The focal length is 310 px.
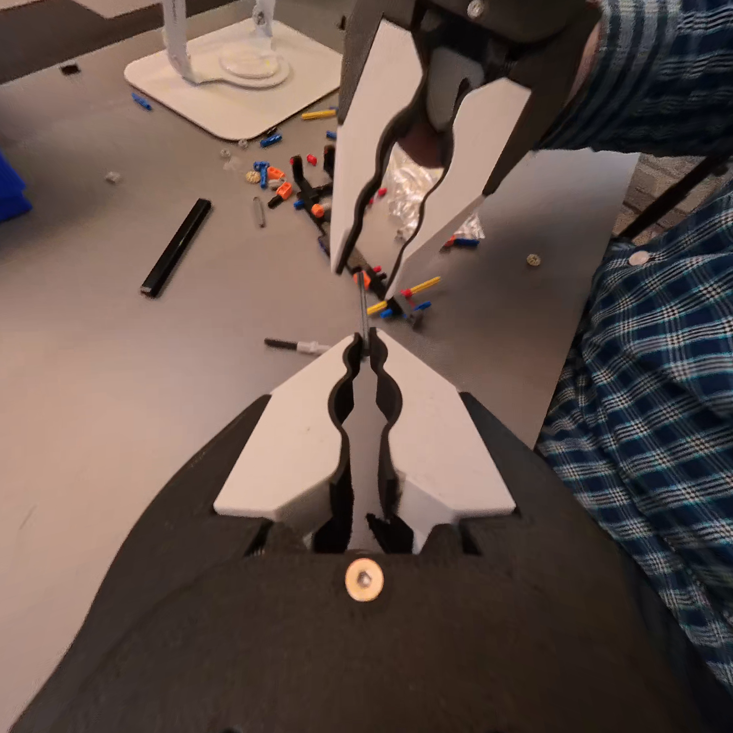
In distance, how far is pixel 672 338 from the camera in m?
0.17

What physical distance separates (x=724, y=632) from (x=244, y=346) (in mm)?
344

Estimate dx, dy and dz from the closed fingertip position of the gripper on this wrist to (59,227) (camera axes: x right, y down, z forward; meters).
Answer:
(-0.237, -0.092, 0.086)

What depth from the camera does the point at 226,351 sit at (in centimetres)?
21.6

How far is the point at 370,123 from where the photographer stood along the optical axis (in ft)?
0.45

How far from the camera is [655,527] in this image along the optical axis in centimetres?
19.9

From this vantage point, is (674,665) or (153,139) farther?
(153,139)

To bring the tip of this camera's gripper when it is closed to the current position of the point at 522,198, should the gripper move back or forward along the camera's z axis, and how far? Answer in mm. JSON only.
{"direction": "forward", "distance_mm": 179}

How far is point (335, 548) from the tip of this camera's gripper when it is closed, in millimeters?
124

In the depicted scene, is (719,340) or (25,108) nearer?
(719,340)

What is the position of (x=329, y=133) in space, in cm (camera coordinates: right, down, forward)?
(-3.9, -24.5, 32.4)

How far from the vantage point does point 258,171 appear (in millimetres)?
291

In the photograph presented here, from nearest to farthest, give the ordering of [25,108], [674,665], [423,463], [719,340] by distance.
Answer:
1. [423,463]
2. [719,340]
3. [674,665]
4. [25,108]

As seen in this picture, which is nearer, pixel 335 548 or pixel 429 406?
pixel 429 406

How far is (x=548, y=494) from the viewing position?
66 mm

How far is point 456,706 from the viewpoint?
0.04 metres

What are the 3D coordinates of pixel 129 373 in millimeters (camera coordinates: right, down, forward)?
(-154, 4, 200)

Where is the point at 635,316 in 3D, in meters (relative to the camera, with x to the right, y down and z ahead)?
(0.167, -0.031, 0.192)

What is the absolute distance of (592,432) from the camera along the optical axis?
230 mm

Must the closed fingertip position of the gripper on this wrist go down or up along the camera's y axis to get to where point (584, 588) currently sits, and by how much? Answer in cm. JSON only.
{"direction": "down", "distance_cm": 5.3}

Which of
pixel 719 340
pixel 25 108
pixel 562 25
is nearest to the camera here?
pixel 562 25

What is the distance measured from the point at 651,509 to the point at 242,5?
2.327 ft

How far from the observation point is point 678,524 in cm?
17.2

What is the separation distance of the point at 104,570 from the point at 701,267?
35.1 cm

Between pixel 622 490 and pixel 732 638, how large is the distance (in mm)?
88

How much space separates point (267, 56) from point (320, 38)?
11.2 centimetres

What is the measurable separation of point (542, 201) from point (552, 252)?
2.91 inches
